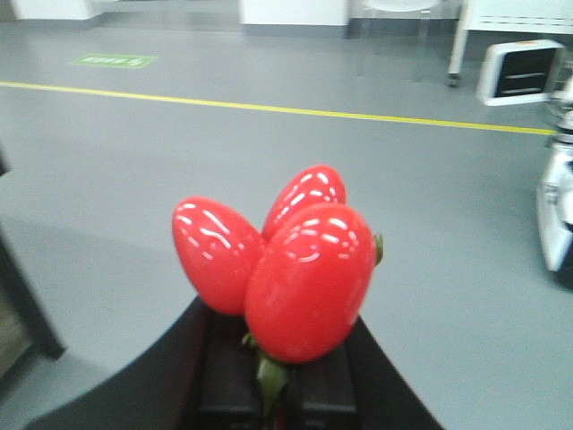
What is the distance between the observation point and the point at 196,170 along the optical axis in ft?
7.207

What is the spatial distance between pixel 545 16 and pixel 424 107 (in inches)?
32.09

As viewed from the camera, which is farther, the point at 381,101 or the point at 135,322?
the point at 381,101

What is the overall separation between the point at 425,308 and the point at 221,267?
1.449 metres

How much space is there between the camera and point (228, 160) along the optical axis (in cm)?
226.0

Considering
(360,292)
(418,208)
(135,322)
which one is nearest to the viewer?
(360,292)

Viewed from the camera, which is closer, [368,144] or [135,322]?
[135,322]

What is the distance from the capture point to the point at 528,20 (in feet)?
8.399

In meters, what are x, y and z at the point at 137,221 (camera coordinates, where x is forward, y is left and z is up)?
(1.861, 0.576, -0.109)

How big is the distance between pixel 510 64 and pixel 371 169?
111.1 centimetres

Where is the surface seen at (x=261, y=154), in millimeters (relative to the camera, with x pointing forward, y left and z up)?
(2299, 65, 216)

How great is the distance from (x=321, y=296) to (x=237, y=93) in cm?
305.6

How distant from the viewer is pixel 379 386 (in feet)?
0.272

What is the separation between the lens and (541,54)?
246.7 centimetres

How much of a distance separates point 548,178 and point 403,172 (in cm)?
75.6

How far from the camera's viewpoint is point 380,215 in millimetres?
1827

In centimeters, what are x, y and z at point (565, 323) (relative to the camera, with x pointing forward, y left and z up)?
(133.3, -87.7, -38.6)

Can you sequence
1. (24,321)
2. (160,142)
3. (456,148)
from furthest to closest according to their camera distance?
(160,142) → (456,148) → (24,321)

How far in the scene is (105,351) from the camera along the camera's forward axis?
1.321 metres

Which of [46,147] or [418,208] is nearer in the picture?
[418,208]

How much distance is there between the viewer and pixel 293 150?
2320 mm

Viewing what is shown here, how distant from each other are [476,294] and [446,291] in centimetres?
9.4

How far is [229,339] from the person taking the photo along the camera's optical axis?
3.80 inches
